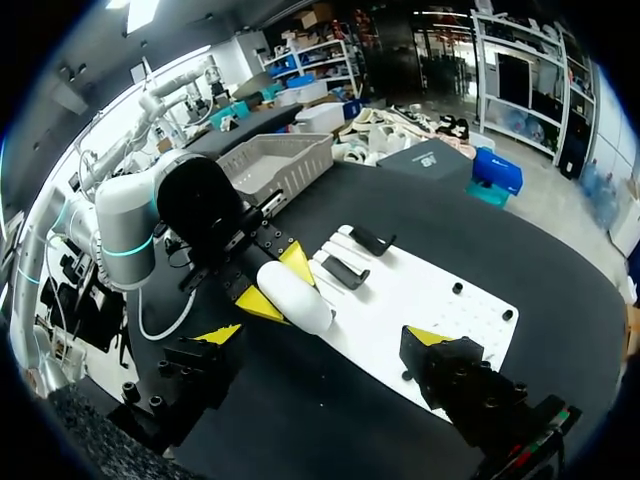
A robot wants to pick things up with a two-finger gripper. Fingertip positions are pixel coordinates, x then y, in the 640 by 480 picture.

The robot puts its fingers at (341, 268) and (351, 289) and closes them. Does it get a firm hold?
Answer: No

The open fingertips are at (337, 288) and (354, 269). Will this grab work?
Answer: Yes

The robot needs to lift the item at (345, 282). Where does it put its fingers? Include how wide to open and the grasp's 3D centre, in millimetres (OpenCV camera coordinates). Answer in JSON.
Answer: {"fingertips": [[336, 291], [355, 266]], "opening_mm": 43, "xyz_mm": [28, 35, 269]}

